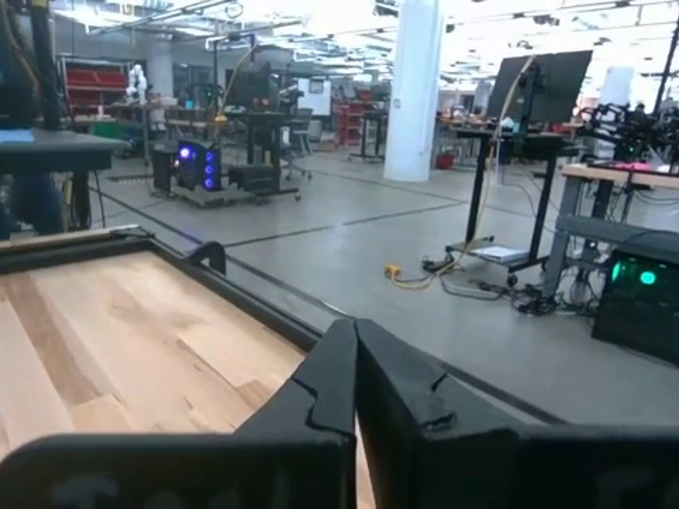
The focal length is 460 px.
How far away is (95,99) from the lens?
514.3 cm

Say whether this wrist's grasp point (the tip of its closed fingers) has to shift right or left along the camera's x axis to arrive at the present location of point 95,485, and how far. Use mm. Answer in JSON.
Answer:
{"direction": "left", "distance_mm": 21}

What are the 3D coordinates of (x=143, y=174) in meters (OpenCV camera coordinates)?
(-2.727, -1.111, 6.191)

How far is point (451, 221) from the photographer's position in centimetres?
505.6

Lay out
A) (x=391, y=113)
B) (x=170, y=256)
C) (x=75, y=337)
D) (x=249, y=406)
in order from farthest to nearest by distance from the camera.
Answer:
(x=391, y=113) → (x=170, y=256) → (x=75, y=337) → (x=249, y=406)

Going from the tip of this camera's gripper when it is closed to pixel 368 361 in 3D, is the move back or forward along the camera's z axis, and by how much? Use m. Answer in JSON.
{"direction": "back", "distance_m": 0.025}

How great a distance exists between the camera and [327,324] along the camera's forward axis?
260.2 centimetres

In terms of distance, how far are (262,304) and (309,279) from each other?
2.673m

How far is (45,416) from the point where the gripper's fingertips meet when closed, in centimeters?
36.5

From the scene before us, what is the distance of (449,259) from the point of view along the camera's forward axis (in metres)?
3.738

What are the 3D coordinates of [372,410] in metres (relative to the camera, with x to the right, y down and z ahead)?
(0.006, 0.028, 0.083)

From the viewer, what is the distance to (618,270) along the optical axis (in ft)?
8.381

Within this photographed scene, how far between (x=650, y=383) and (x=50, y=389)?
2.567 meters

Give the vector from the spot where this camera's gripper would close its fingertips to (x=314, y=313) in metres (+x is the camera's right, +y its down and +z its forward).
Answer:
(-0.153, 0.329, 2.611)

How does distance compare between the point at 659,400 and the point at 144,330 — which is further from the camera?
the point at 659,400

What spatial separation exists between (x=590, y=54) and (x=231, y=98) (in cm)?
382.8

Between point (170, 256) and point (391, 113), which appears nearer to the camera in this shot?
point (170, 256)

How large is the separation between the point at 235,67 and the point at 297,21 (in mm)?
1019

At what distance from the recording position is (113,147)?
1101mm

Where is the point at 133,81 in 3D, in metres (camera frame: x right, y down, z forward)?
(-2.386, -2.008, 5.140)

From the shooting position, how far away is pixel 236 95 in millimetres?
5388

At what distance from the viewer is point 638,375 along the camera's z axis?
2.304 meters

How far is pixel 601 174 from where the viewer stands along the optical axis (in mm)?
2649

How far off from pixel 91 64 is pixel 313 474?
6159 millimetres

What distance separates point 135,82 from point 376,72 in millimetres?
3066

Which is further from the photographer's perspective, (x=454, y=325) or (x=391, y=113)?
(x=391, y=113)

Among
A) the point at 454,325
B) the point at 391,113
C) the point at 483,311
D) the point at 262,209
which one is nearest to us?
the point at 454,325
